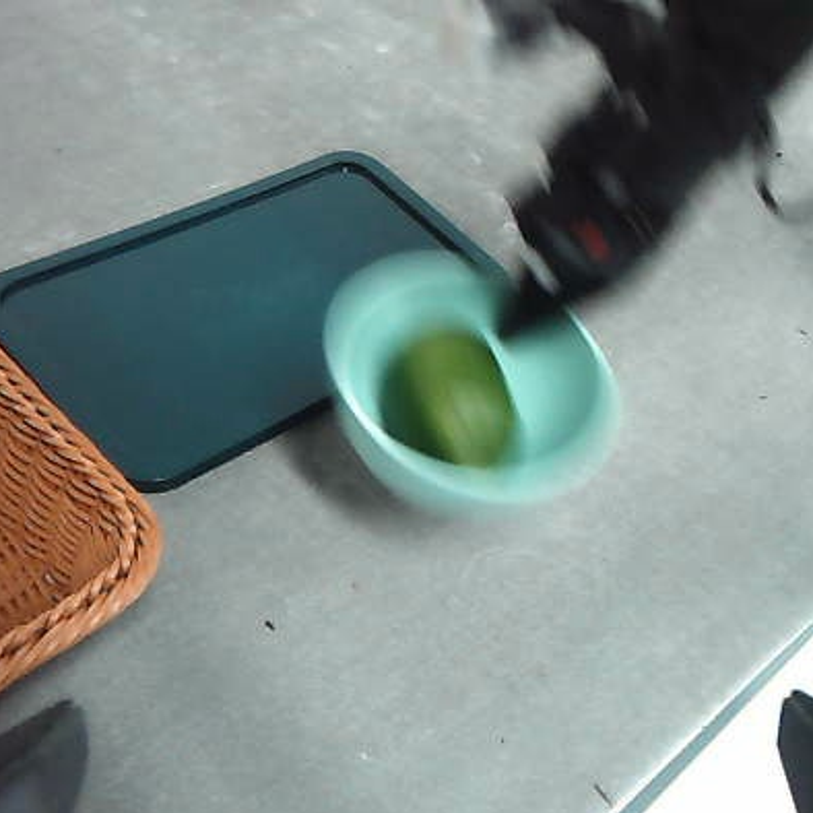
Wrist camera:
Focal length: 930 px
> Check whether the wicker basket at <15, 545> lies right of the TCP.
No
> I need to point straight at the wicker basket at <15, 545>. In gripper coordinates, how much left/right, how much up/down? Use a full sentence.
The sideways and vertical offset from the gripper's axis to the wicker basket at <15, 545> is 181 mm to the left and 89 mm down.
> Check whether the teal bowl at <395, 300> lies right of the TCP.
No
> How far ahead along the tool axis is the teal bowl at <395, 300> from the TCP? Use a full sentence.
Along the tool axis, the teal bowl at <395, 300> sits beyond the tool tip by 331 mm.
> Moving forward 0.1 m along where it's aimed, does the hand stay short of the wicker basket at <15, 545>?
Yes
